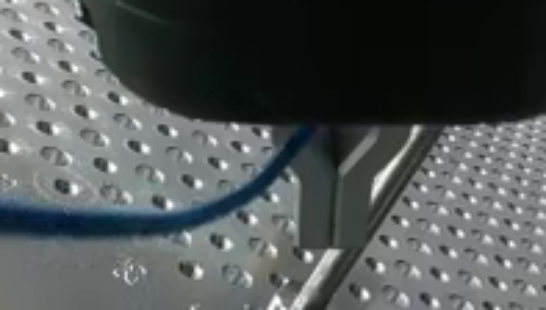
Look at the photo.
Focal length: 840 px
The distance between the lens and the thin upright post at <297, 308> is 215 millimeters.
The range from the camera to the surface at <425, 236> is 300 millimeters.
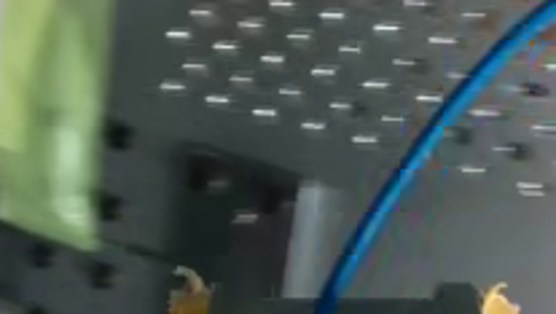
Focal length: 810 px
The distance between the lens and the surface at <307, 170> is 300 millimeters.
The range from the camera to the surface at <517, 293> is 275 millimeters.
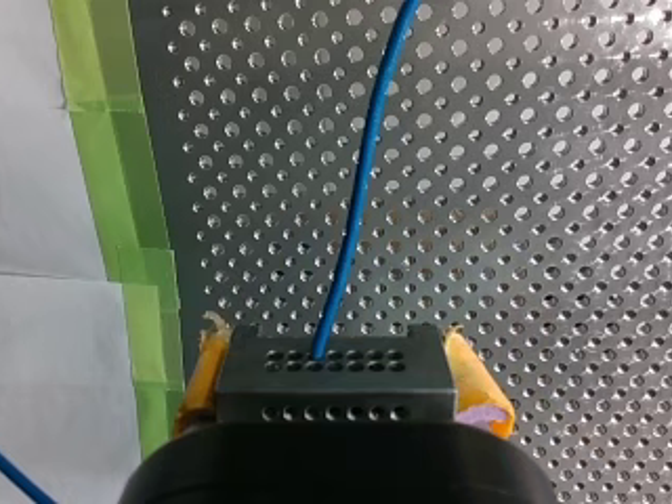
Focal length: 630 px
The distance between the lens and the surface at <618, 465> is 458 millimeters.
The range from the camera to the surface at <13, 355> is 487 millimeters.
